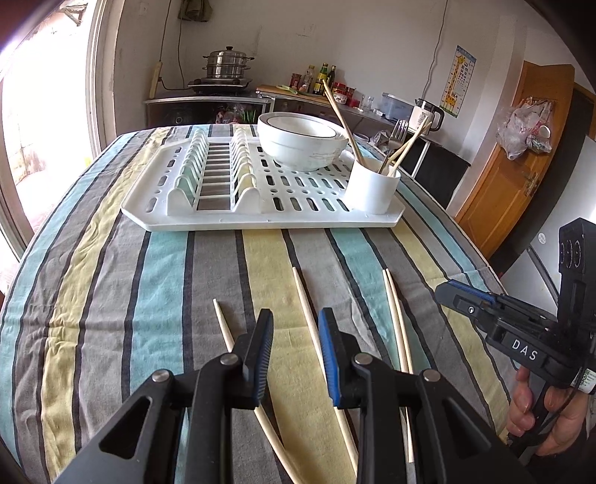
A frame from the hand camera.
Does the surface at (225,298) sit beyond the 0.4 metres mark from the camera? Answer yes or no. No
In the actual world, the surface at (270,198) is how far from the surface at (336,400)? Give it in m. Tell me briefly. Roughly 0.253 metres in a straight line.
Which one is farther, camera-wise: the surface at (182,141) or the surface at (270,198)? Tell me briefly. My answer is the surface at (182,141).
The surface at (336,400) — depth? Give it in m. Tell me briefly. I'd say 0.064 metres.
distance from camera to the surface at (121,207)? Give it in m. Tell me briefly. Roughly 0.202 metres.
